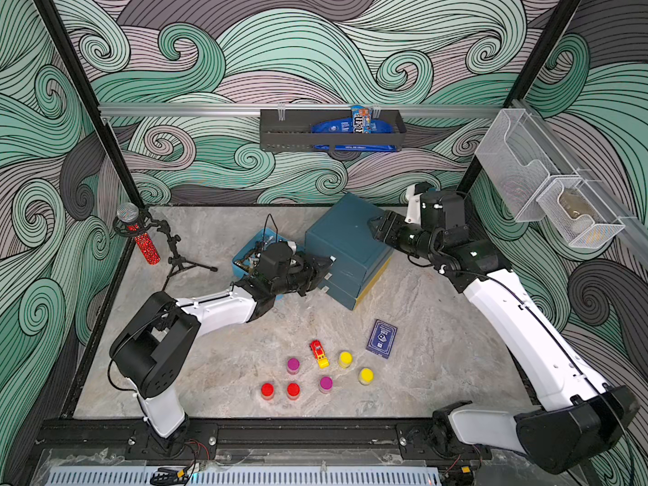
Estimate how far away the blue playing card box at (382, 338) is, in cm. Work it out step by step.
Actual span ≈ 9.2 cm
Endpoints: (377, 354), (386, 322)
Span in the image = √((386 - 377)² + (354 - 322)²) = 33 px
Focal length ≈ 330 px
Depth = focal length · actual span / span in the image = 330 · 9.2 / 33 = 92.0 cm
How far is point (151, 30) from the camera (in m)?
0.824
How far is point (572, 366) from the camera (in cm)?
41.0
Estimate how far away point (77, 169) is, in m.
0.913
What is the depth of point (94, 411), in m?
0.790
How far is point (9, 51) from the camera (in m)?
0.686
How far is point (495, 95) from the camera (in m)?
0.958
